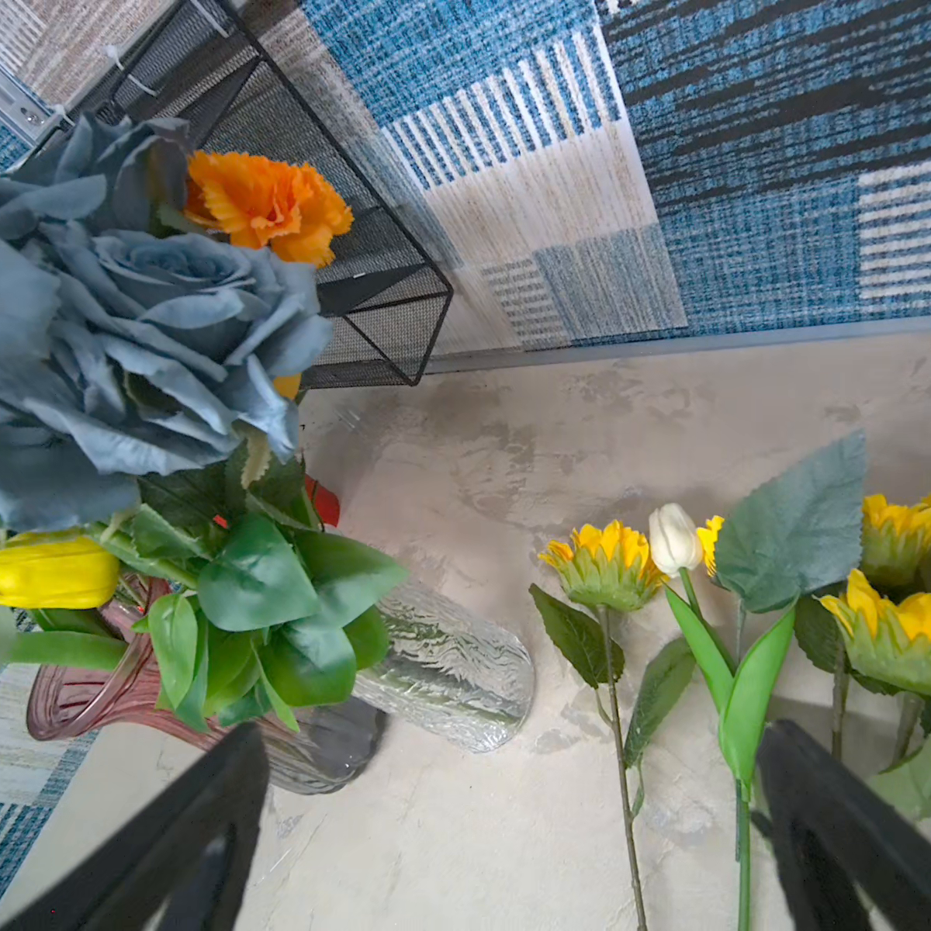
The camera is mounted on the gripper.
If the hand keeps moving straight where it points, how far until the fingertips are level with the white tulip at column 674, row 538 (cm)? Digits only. 22.3
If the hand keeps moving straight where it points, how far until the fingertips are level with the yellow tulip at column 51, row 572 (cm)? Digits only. 10.8
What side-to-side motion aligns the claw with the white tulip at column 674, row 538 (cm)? right 10.3
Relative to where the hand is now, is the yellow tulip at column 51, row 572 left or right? left
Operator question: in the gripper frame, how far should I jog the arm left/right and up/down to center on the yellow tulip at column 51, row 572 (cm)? left 19.1, down 4.6
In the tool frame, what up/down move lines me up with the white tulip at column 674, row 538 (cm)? down 10.7
